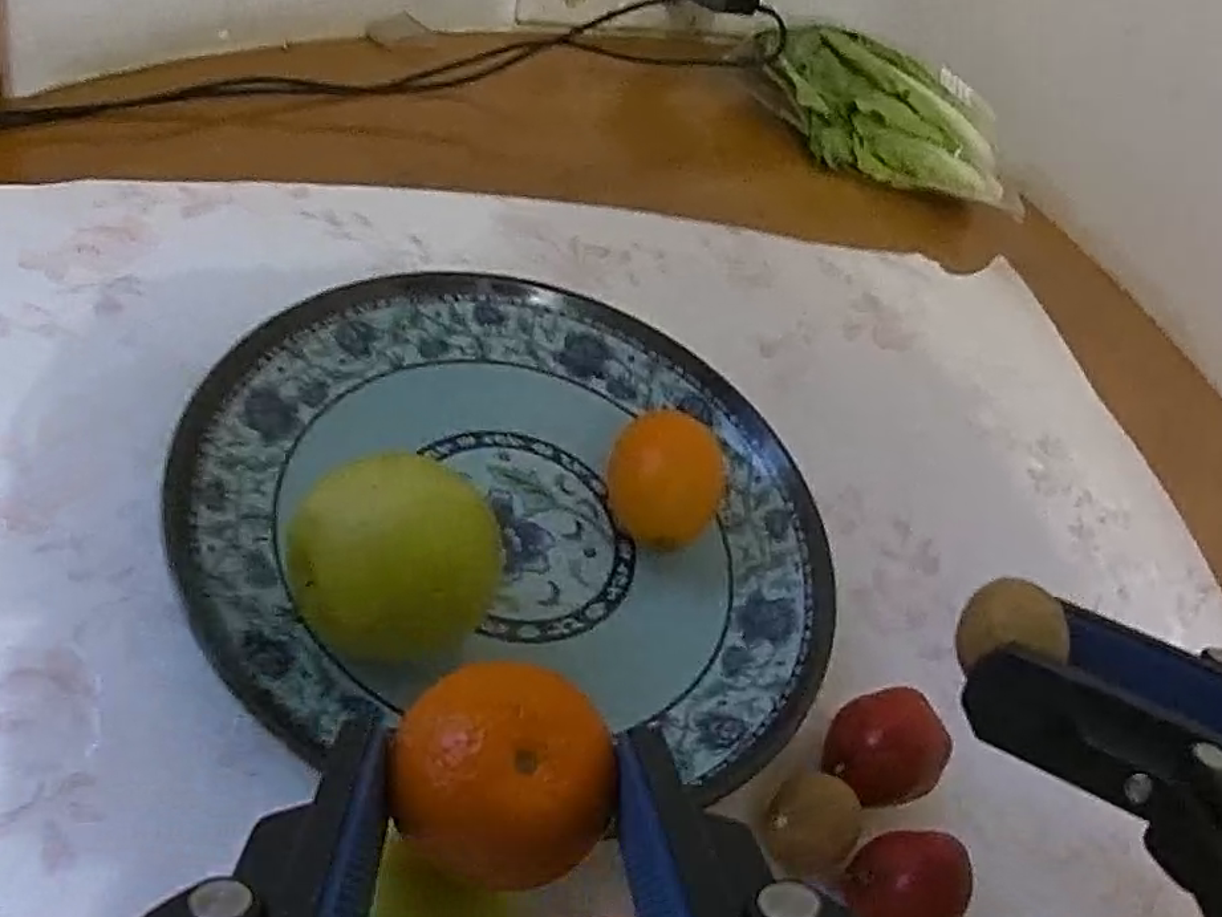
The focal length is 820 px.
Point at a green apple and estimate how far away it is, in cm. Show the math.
Pixel: (392, 552)
Opposite edges: (310, 482), (473, 632)
Span in the image = √((473 - 310)² + (632 - 482)²) = 222 px
True span ≈ 4.7 cm
Distance = focal length · true span / span in the image = 820 · 4.7 / 222 = 17.4 cm
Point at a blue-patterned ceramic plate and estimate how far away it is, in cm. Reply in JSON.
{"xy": [739, 668], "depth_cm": 19.8}
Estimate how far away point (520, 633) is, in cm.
19.6
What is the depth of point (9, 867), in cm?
13.7
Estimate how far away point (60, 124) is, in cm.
31.2
